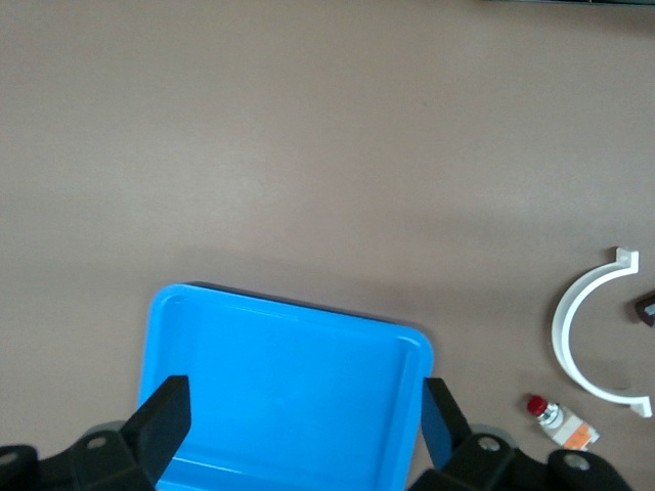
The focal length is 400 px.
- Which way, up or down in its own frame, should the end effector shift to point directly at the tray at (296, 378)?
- down
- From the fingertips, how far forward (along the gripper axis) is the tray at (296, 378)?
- about 32 cm
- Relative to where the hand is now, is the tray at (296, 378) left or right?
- left
